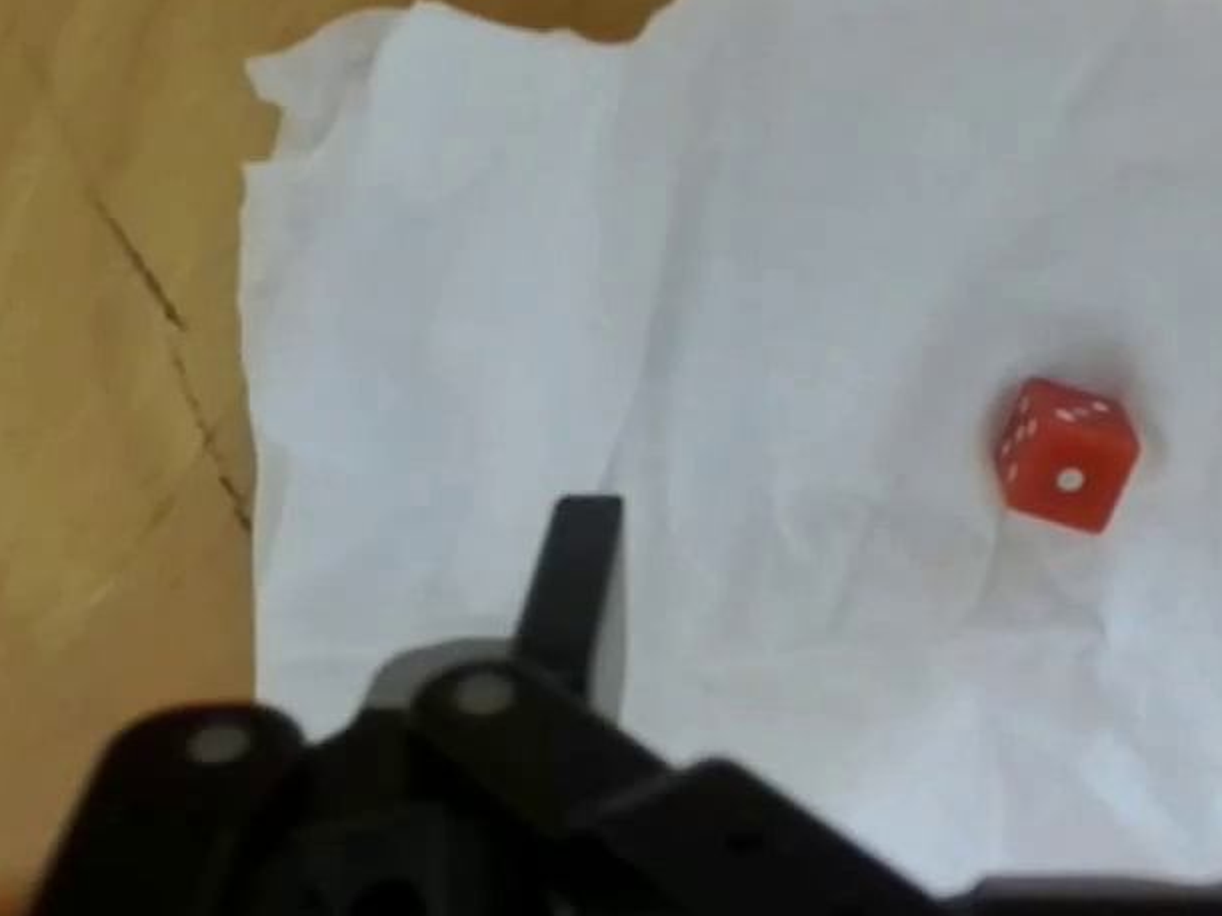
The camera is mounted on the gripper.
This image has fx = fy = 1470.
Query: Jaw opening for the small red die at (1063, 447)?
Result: ~1.8 centimetres.
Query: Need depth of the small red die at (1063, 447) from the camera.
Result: ~20.4 centimetres.
